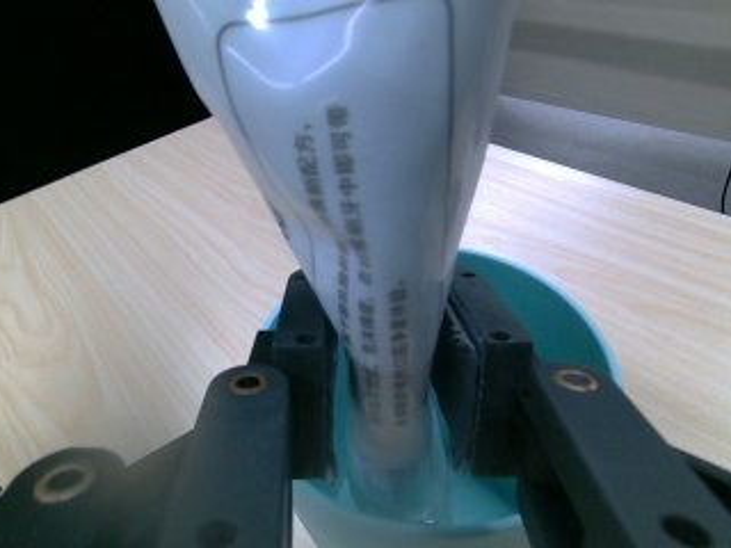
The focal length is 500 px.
- Let me know the depth of the teal cup at (569,327). If something is missing from the image, reply 'n/a'.
- 133 millimeters
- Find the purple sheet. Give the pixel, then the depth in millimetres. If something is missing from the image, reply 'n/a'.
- n/a
